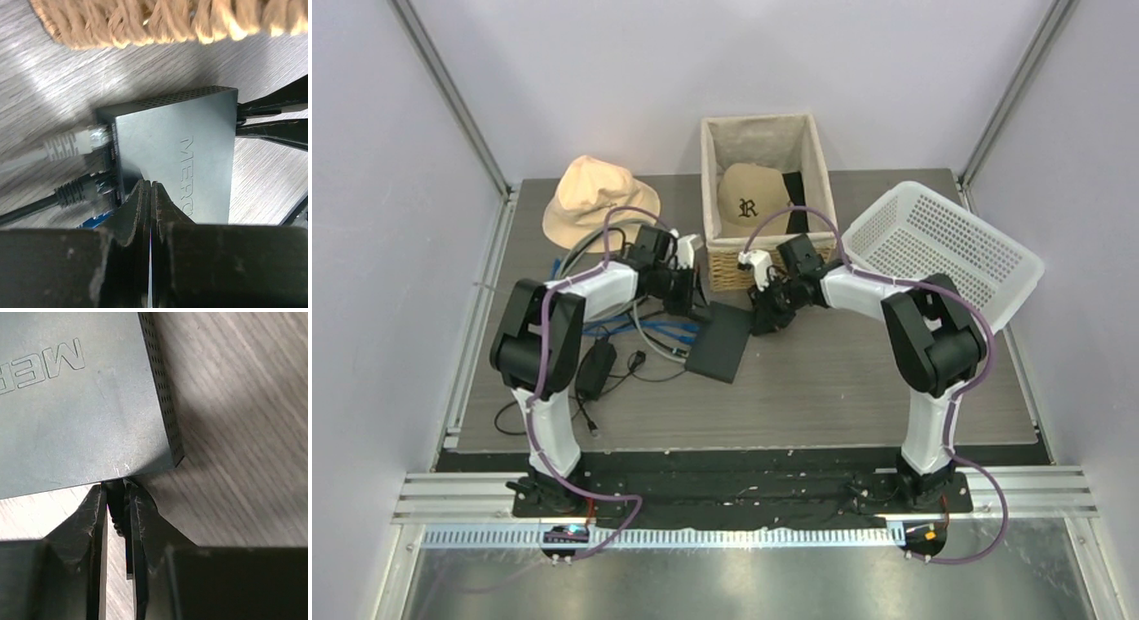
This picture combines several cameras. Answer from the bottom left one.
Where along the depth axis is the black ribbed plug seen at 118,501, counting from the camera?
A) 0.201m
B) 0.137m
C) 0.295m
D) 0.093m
B) 0.137m
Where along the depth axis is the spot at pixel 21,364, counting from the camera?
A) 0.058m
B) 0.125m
B) 0.125m
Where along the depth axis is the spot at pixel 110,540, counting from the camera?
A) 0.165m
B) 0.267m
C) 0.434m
A) 0.165m
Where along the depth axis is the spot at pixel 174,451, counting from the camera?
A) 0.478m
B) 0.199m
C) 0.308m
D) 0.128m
D) 0.128m
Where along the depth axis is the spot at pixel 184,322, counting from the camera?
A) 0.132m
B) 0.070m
A) 0.132m
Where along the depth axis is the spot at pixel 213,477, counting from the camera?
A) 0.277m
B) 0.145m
B) 0.145m
